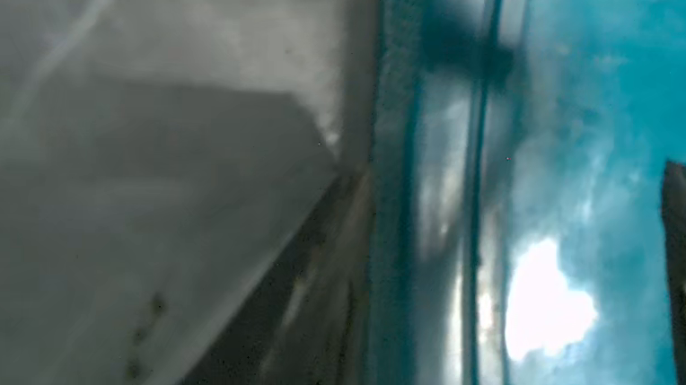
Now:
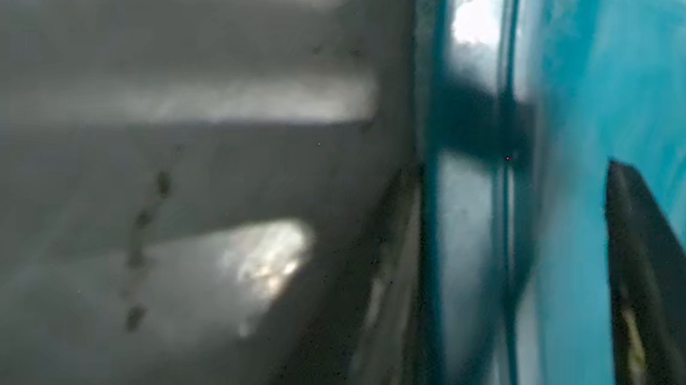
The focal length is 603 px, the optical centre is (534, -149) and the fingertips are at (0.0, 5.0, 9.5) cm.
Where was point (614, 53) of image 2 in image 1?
[593, 154]
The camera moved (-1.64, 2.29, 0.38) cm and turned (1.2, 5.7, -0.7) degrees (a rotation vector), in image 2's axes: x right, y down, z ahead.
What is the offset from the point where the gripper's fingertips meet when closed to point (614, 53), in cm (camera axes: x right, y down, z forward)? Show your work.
Same point in image 1: (593, 154)
Lens distortion: small
With the camera's turn undone = (593, 154) rotated by (-1.2, -5.7, 0.7) degrees = (529, 169)
Parallax in y = 169 - 53 = 116 px
Pixels from centre = 169 - (-149) = 318 px
Depth = (focal length * move down - pixels from centre * move ahead) / parallax = (603 * 2.29 - 318 * 0.38) / 116 = (1380.87 - 120.84) / 116 = 1260.03 / 116 = 10.9 cm
Right of the camera: about 1.5 cm
Down from the camera: about 3.4 cm
From the fingertips = (right, down, depth) - fingertips = (1.5, 3.4, 10.9) - (0.0, 5.0, 9.5) = (1.5, -1.6, 1.4) cm
Between the fingers? no
